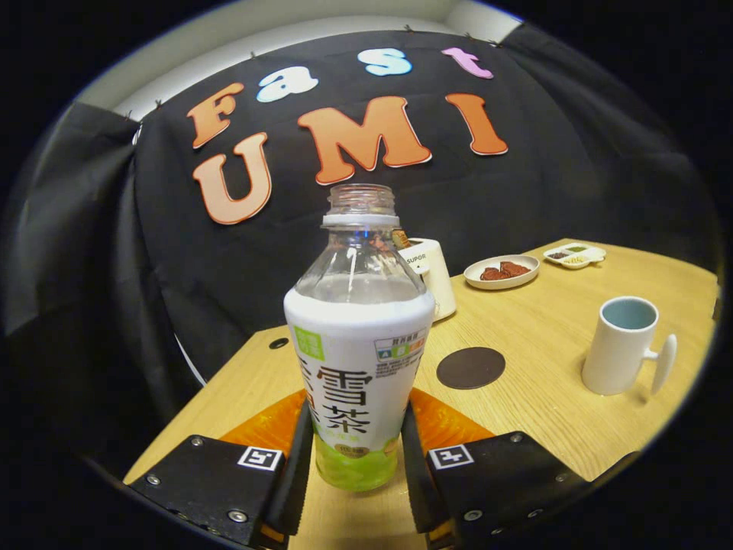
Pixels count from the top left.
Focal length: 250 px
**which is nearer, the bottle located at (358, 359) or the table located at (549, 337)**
bottle

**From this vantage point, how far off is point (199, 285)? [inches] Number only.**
27.1

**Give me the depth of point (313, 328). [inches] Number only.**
3.0

